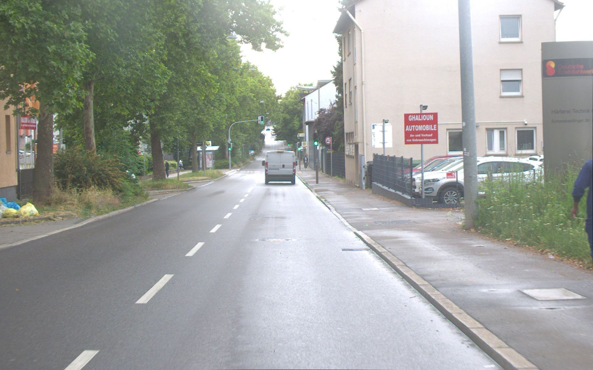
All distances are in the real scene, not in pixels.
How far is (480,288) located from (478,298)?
32.8 inches

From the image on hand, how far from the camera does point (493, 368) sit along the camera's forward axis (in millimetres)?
8101

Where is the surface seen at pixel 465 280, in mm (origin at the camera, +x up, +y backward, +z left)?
(-1221, -13133, -2117)

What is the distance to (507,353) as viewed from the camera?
8.29 meters

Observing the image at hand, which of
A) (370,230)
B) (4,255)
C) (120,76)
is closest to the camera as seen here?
(4,255)

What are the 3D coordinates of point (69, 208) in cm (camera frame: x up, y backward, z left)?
(-77, -2941, 625)

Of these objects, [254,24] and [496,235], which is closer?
[496,235]

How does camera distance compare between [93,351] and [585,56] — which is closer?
[93,351]

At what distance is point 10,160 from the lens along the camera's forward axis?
44761mm

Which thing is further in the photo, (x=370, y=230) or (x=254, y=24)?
(x=254, y=24)

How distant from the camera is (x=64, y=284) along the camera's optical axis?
45.3 ft

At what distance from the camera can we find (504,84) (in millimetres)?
55392

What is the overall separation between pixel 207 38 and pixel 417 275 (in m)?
43.1

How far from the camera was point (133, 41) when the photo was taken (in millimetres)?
36378

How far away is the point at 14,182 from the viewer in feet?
148

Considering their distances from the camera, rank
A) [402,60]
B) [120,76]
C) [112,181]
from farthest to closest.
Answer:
1. [402,60]
2. [120,76]
3. [112,181]

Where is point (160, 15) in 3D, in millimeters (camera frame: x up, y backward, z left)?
(4963, -31805, 4039)

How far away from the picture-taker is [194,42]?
5410 cm

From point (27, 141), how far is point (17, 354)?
4006 cm

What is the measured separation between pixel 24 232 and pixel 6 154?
2202cm

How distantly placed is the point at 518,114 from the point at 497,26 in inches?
186

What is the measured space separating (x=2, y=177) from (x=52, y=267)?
1145 inches

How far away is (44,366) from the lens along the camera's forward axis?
8.08m
